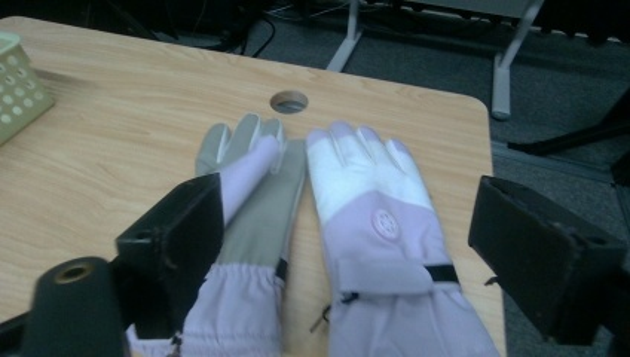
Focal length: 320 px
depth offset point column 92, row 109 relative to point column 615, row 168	-0.701 m
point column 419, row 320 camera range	0.220 m
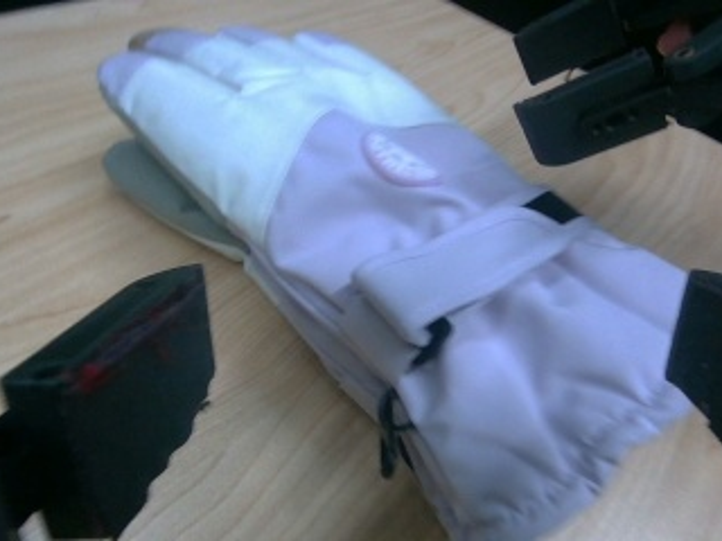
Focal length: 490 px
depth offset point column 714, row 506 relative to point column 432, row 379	0.044 m
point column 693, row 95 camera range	0.126 m
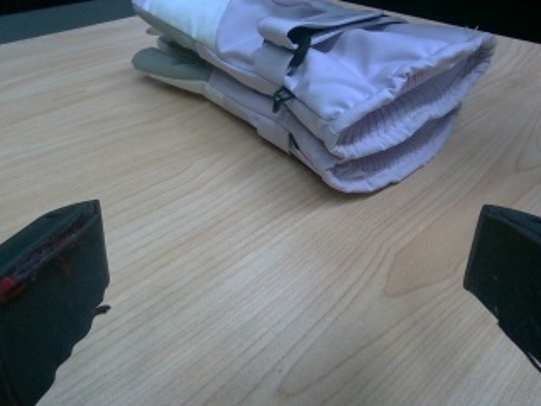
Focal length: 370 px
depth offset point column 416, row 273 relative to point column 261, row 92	-0.052 m
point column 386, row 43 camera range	0.177 m
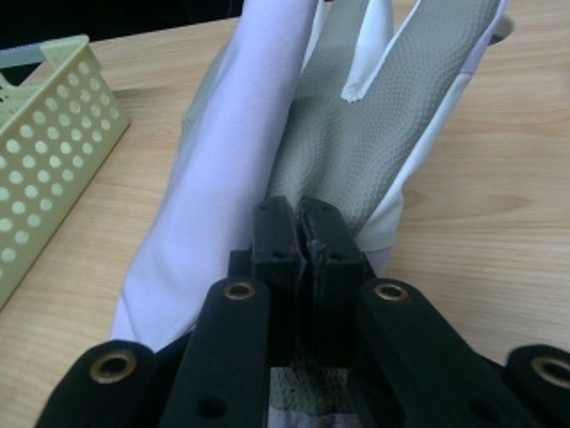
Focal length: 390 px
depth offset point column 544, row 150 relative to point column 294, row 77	0.103 m
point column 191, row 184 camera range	0.118 m
